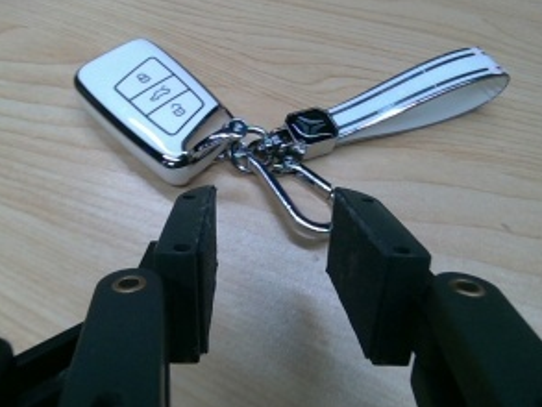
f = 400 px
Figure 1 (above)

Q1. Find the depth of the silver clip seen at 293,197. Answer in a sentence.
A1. The silver clip seen at 293,197 is at a depth of 146 mm.

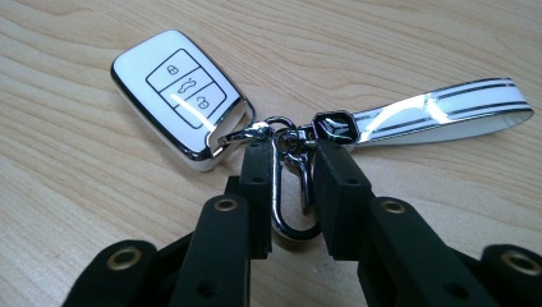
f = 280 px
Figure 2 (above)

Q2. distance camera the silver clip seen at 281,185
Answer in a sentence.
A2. Measured from the camera, the silver clip seen at 281,185 is 99 mm away.

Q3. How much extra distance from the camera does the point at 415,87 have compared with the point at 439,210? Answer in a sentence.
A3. The depth gap between the point at 439,210 and the farther point at 415,87 is 26 mm.

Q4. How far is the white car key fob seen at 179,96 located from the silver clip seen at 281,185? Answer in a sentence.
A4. A straight line from the white car key fob seen at 179,96 to the silver clip seen at 281,185 would be 55 mm long.

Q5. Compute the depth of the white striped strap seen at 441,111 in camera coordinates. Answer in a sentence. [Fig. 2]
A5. The range from the camera to the white striped strap seen at 441,111 is 107 mm.

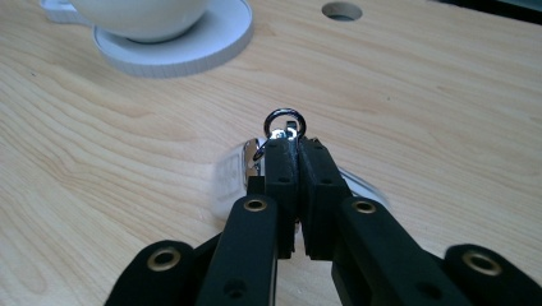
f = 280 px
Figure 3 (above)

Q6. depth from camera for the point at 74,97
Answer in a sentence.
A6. The point at 74,97 appears at a camera distance of 247 mm.

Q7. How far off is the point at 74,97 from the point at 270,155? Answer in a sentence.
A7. The distance separating the point at 270,155 and the point at 74,97 is roughly 232 mm.

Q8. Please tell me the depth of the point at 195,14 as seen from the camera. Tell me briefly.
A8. The depth of the point at 195,14 is 253 mm.

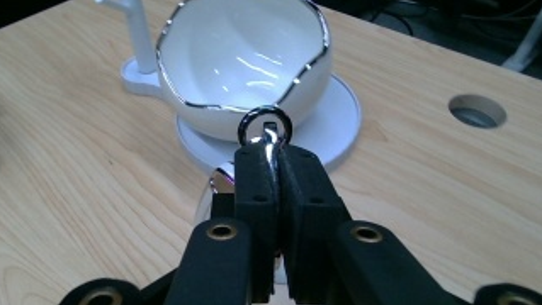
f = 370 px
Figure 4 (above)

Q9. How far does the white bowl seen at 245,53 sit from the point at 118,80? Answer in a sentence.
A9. A string stretched from the point at 118,80 to the white bowl seen at 245,53 would measure 158 mm.

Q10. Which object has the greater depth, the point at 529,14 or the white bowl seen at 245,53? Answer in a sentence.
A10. Between the point at 529,14 and the white bowl seen at 245,53, the object deeper in the scene is the point at 529,14.

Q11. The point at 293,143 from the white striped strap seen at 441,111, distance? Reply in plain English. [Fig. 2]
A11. Straight-line distance, the point at 293,143 to the white striped strap seen at 441,111: 59 mm.

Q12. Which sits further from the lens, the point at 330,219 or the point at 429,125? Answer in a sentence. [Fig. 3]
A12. Of the point at 429,125 and the point at 330,219, the one farther from the camera is the point at 429,125.

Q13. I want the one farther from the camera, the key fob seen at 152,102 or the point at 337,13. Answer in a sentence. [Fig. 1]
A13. Between the key fob seen at 152,102 and the point at 337,13, the one lying at greater depth is the point at 337,13.

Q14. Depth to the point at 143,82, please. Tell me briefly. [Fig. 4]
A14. The depth of the point at 143,82 is 372 mm.

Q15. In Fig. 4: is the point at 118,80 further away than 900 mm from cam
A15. No.

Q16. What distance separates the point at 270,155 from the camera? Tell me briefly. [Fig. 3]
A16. The depth of the point at 270,155 is 103 mm.

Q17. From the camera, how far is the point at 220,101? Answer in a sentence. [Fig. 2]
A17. The estimated depth of the point at 220,101 from the camera is 112 mm.

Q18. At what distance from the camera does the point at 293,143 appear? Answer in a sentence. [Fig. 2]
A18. Along the camera's viewing axis, the point at 293,143 is 102 mm out.

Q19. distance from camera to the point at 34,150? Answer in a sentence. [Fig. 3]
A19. From the lens, the point at 34,150 is about 211 mm away.

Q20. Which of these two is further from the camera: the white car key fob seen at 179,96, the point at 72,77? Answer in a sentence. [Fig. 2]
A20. Between the white car key fob seen at 179,96 and the point at 72,77, the object deeper in the scene is the point at 72,77.

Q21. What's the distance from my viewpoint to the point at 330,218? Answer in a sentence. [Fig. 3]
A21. Measured from the camera, the point at 330,218 is 80 mm away.

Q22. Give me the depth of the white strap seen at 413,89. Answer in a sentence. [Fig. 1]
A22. The estimated depth of the white strap seen at 413,89 from the camera is 152 mm.

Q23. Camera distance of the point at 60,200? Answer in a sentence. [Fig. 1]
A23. The point at 60,200 lies at roughly 138 mm from the camera.

